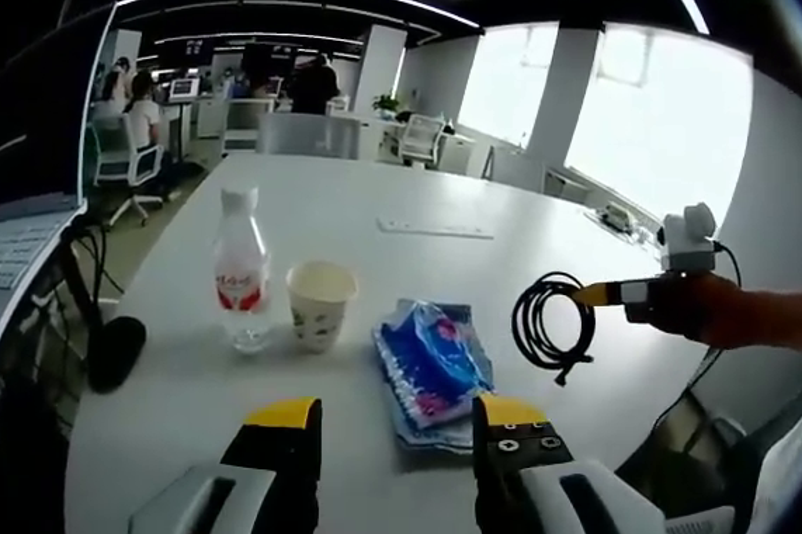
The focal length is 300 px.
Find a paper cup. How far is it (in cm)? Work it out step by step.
Location: (322, 285)
Endpoints: (318, 262), (330, 346)
Size in the image = sqrt((330 - 318)**2 + (346 - 262)**2) = 85 px
Physical size ~ 9.3 cm
Distance = focal length * physical size / size in the image = 300 * 9.3 / 85 = 32.8 cm
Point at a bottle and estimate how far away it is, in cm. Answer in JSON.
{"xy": [240, 252], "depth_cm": 22.5}
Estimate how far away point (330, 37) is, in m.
4.83
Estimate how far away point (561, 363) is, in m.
0.30
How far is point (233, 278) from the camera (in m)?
0.23
